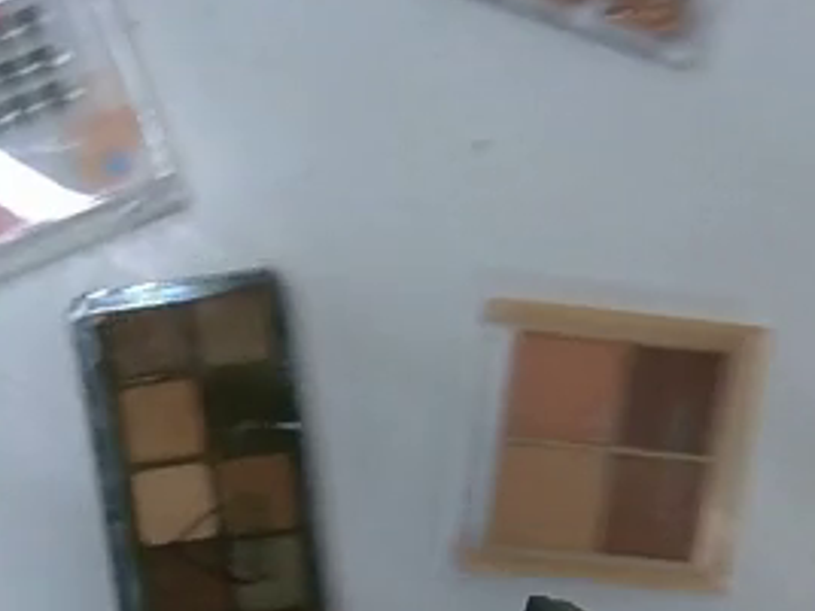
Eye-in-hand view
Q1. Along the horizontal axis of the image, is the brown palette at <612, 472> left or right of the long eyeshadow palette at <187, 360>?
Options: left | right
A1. right

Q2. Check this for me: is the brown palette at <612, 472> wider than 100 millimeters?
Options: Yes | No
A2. No

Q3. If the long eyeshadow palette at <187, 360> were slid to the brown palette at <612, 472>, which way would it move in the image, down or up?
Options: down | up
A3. down

